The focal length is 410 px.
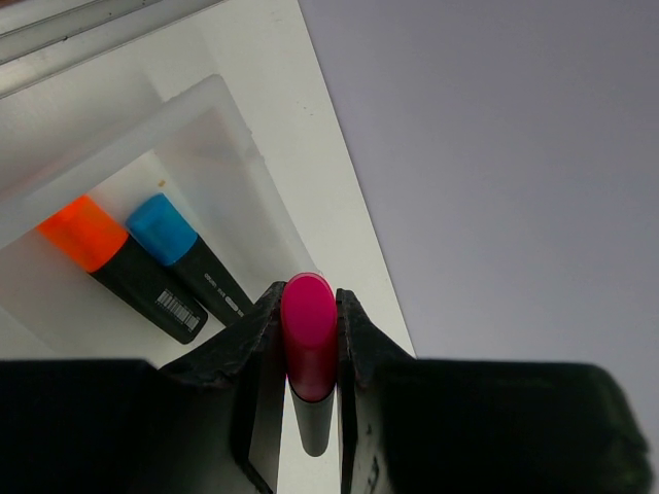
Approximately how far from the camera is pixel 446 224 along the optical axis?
334 millimetres

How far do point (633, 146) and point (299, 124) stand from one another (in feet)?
0.686

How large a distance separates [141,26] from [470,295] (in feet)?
1.064

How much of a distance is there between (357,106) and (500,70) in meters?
0.111

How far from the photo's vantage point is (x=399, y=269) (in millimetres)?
413

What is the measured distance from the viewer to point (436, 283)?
392mm

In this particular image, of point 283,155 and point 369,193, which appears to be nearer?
point 283,155

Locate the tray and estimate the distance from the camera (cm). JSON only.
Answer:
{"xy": [175, 108], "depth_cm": 15.0}

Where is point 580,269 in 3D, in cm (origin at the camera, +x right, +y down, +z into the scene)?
(17.7, 1.3, 28.3)

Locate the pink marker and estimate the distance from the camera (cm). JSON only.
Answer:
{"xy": [309, 340], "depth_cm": 9.4}

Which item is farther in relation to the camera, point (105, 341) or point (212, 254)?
point (212, 254)

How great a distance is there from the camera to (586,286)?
28.9 centimetres

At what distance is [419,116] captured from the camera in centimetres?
28.3

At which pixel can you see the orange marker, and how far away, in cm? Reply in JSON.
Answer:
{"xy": [99, 247], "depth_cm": 19.3}

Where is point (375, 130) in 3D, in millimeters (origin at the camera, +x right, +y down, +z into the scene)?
(36, -94, 315)

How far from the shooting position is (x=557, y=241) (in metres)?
0.280

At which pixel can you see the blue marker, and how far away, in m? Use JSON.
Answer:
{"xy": [175, 243], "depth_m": 0.223}

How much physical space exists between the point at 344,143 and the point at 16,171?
0.230 m

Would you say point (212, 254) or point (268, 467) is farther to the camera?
point (212, 254)

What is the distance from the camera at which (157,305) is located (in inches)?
8.63

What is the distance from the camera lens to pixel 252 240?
227mm
